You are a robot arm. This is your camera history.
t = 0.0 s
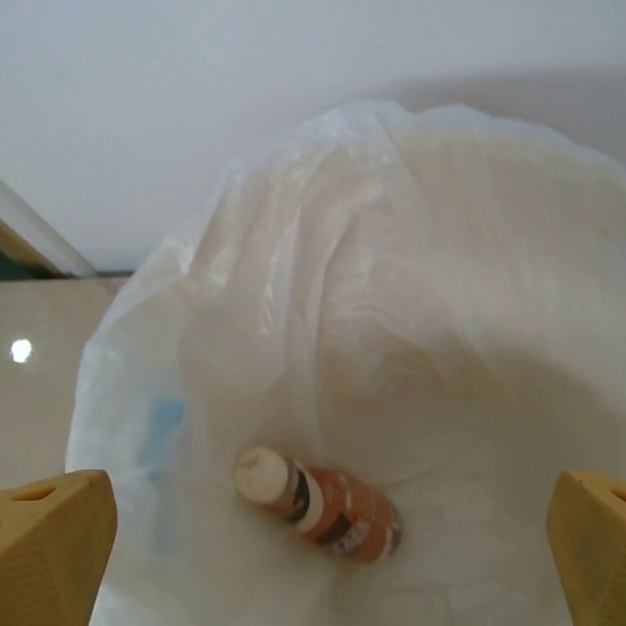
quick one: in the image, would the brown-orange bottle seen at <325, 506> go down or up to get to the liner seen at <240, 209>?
up
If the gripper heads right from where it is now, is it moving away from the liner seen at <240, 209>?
yes
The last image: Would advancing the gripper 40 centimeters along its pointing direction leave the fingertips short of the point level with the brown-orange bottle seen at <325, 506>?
no
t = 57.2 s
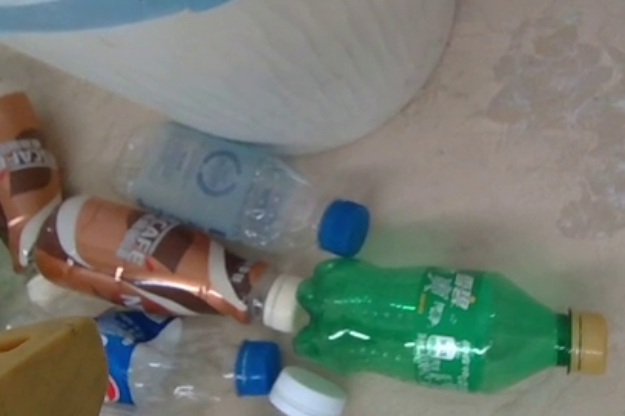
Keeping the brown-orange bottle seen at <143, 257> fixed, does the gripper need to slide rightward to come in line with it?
no
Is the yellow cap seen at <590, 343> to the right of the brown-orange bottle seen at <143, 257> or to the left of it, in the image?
right
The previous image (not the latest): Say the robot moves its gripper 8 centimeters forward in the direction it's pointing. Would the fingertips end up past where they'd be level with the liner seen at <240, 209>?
no
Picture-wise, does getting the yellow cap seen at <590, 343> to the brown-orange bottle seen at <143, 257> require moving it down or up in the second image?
up
